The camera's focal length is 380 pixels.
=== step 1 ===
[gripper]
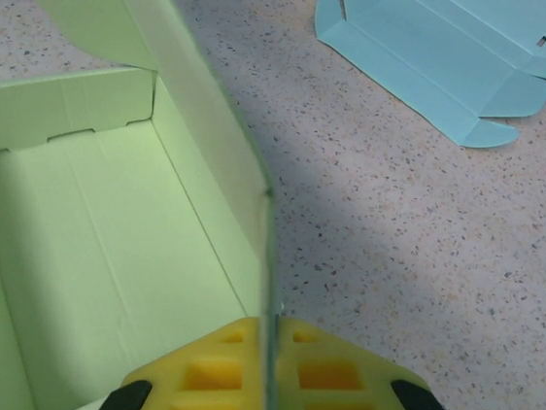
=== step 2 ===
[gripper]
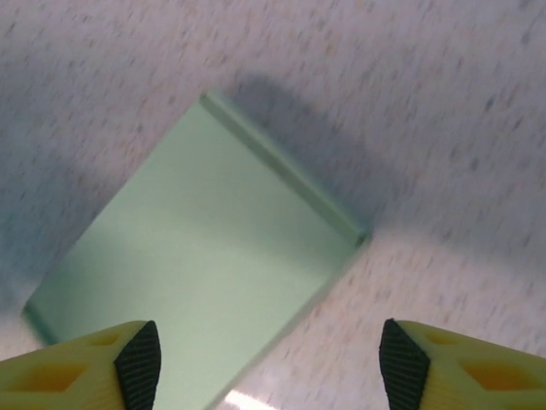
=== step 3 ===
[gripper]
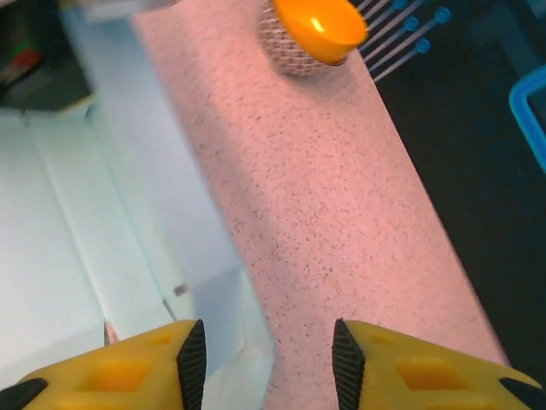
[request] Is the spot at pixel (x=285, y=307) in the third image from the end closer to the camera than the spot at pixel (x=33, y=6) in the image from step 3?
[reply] no
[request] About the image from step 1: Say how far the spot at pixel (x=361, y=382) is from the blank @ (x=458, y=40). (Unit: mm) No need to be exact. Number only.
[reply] 391
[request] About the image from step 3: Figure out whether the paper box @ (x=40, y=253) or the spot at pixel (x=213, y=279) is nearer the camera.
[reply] spot at pixel (x=213, y=279)
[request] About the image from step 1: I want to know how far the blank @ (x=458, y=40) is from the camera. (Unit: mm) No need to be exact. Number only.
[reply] 365
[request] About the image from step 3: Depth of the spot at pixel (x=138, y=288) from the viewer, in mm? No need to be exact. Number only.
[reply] 257
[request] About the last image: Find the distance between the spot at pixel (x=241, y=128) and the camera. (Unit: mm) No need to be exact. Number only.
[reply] 373
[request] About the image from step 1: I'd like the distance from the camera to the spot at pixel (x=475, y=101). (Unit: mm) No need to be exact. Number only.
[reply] 323
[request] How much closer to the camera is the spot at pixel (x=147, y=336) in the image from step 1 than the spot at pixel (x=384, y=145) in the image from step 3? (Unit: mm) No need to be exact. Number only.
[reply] 353
